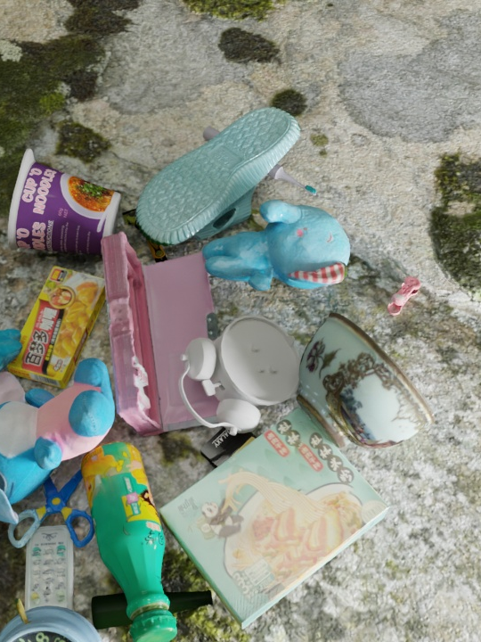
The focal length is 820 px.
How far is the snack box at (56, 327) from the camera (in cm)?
101.4
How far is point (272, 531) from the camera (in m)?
0.83
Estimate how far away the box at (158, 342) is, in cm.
95.5
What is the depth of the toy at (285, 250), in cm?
100.3
